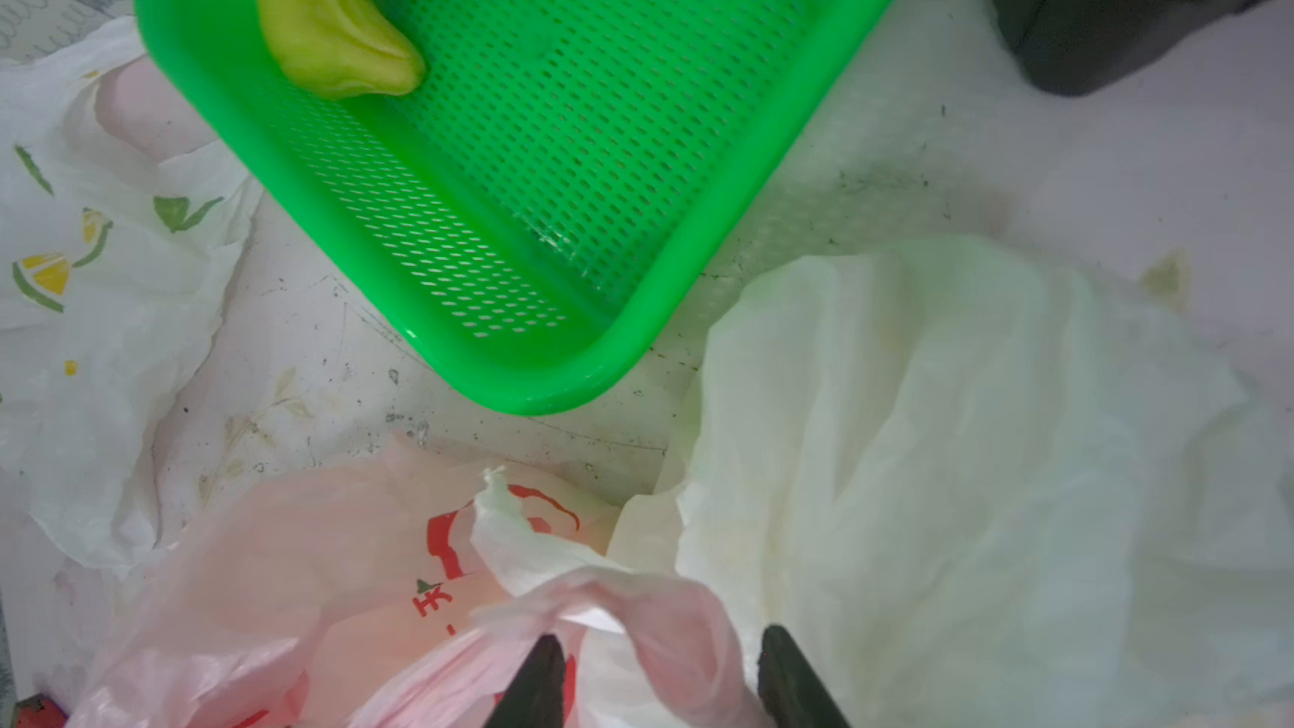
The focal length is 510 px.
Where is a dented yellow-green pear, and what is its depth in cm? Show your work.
Position in the image: (338, 49)
Opposite edges: (284, 74), (371, 1)
Size in the image = sqrt((371 - 284)^2 + (74 - 1)^2) = 114 px
Physical size: about 6.5 cm
Distance = focal length * physical size / size in the image = 510 * 6.5 / 114 = 29.1 cm
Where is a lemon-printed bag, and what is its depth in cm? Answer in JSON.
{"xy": [92, 240], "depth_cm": 35.1}
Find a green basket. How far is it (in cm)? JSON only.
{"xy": [523, 203], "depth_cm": 30.3}
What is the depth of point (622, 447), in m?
0.29
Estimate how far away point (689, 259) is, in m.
0.17
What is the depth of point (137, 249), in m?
0.35
